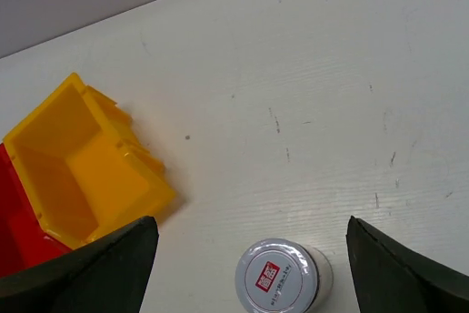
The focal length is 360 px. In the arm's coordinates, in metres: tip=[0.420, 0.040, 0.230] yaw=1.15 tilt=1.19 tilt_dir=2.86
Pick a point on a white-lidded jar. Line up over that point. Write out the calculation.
White-lidded jar: at (283, 276)
Where the gripper would land: (328, 259)
Gap right in the image ≈ -0.021 m
Gap up in the image ≈ -0.017 m
Image right, in the arm's axes = (cos(yaw), sin(yaw)) = (cos(1.15), sin(1.15)) = (0.408, 0.913)
Image up, in the arm's axes = (-sin(yaw), cos(yaw)) = (-0.913, 0.408)
Move = gap right × image right + gap up × image up = -0.021 × (0.408, 0.913) + (-0.017) × (-0.913, 0.408) = (0.007, -0.026) m
Goal = tip + move = (0.420, 0.040) + (0.007, -0.026) = (0.427, 0.014) m
Distance to move = √(0.007² + (-0.026)²) = 0.027 m
Lined up already (within 0.02 m)? 0.027 ≥ 0.02, so no
